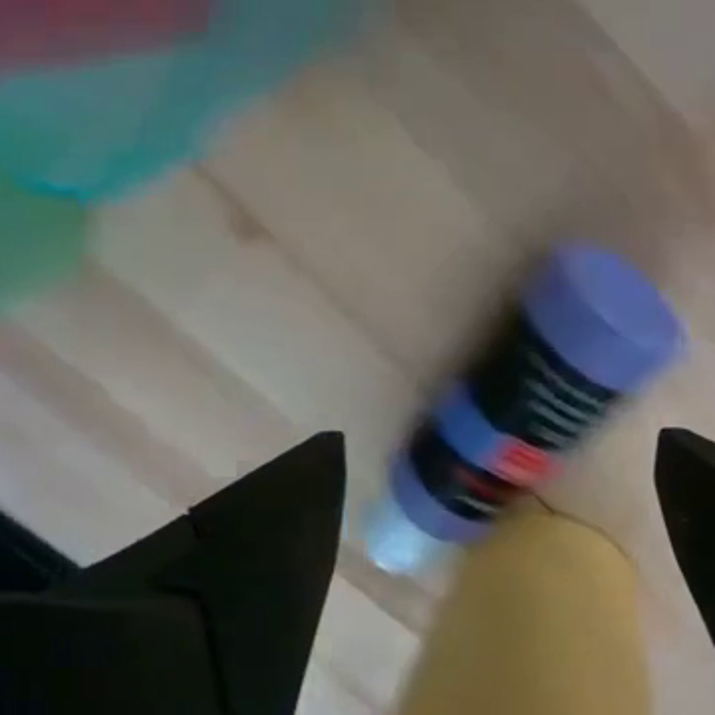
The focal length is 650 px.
Query: How far ahead of the fingertips is the purple bottle, measured along the gripper's pointing direction?
Result: 2.8 cm
